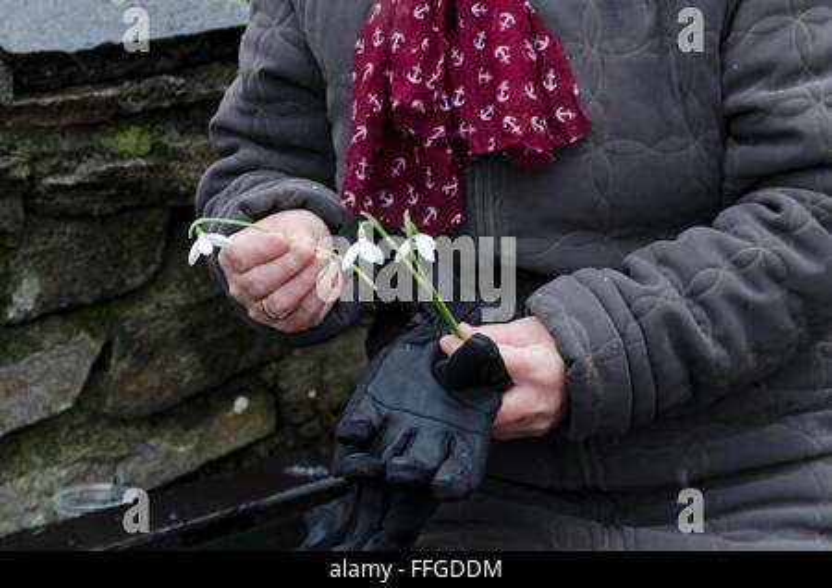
Seen from the camera, the green flower stem at <291, 239> lies at a depth of 1.6 m.
